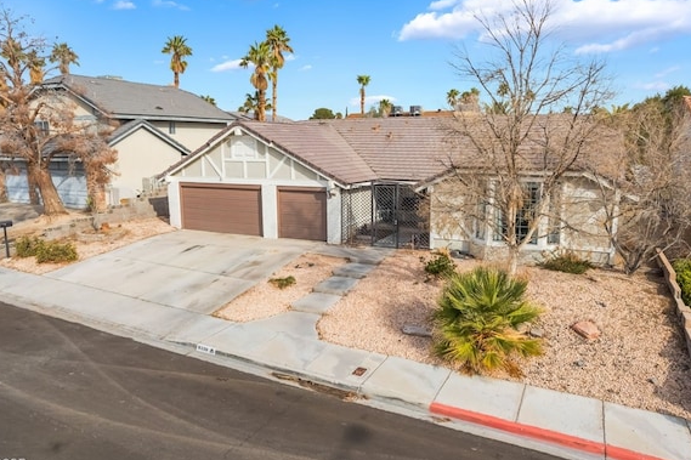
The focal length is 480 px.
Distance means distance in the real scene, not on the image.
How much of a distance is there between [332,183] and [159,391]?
38.7ft

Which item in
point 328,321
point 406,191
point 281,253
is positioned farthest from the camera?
point 406,191

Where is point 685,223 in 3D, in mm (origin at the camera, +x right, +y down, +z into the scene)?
(10585, -195, 15072)

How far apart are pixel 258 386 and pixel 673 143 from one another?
12.9 metres

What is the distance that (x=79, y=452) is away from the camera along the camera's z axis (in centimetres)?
710

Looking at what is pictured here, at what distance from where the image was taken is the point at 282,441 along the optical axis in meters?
7.40

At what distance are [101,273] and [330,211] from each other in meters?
8.59

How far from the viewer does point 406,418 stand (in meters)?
8.18

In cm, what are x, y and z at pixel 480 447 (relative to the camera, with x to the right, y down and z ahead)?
(203, 327, 735)

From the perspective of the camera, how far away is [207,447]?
7.23m

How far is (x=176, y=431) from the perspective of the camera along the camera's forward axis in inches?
300

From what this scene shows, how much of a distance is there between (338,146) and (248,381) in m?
16.4

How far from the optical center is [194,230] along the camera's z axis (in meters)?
22.9

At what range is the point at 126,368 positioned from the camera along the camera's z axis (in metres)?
9.87

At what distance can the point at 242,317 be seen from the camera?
12549mm

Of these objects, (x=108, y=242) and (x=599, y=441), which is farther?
(x=108, y=242)

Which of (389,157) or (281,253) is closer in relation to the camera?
(281,253)

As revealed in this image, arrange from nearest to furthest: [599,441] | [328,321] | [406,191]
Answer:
[599,441] < [328,321] < [406,191]

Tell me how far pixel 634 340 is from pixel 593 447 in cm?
413

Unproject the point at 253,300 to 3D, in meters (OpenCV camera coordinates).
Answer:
(-2.60, 1.98, 13.69)

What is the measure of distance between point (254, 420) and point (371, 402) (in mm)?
2063

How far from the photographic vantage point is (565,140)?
1202 centimetres
